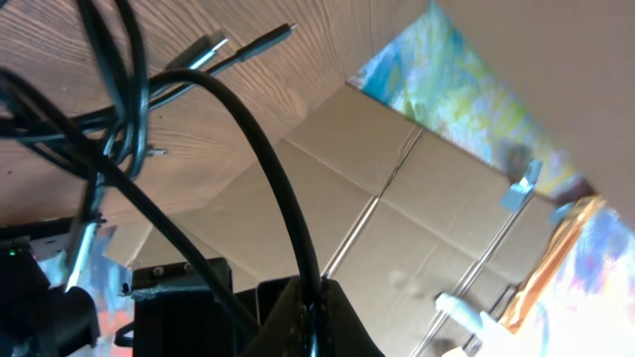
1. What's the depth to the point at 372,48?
Approximately 78.5 cm
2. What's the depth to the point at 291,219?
Approximately 9.2 cm
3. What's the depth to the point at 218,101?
Approximately 49.8 cm
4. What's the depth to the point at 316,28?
Approximately 51.2 cm
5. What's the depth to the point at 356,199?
Approximately 88.1 cm
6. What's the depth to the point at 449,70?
Approximately 84.2 cm
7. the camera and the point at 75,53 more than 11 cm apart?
Yes
